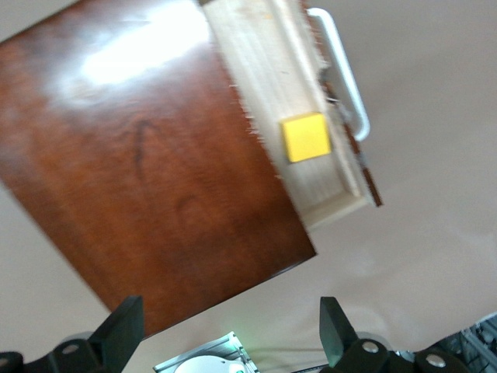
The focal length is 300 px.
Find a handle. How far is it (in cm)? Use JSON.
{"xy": [342, 71], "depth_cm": 36.2}
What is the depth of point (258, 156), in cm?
32.3
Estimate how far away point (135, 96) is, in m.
0.292
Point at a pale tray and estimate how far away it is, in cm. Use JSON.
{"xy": [264, 71], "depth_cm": 37.7}
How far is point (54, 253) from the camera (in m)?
0.556
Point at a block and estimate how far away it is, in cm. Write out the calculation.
Location: (306, 137)
Endpoints: (284, 142), (328, 131)
Apparent size = √((328 - 284)² + (142 - 131)²) = 45 px
True size ≈ 5.8 cm
Distance = focal length × true size / apparent size = 300 × 5.8 / 45 = 38.7 cm
